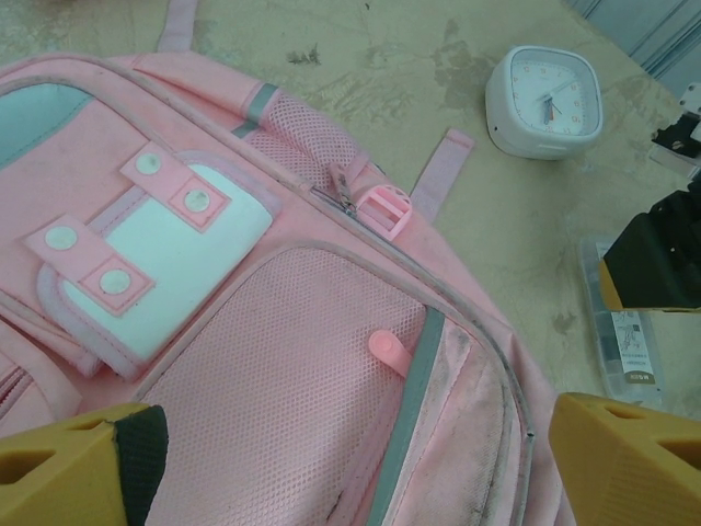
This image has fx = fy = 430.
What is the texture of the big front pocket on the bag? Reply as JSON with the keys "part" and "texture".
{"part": "big front pocket", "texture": "mesh"}
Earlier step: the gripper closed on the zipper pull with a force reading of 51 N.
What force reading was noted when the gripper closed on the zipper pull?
The force reading was 51 N.
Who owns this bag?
Can't tell from the photo.
distance camera the pink backpack at x=275, y=330
[inches] Round it.
8
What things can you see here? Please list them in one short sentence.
I can see a pink backpack, a small white clock, a clear plastic case with a label, and parts of a yellow and black gripper.
Tell me how far into the scene point x=338, y=298 sits, measured from the camera. [inches] Round it.
9
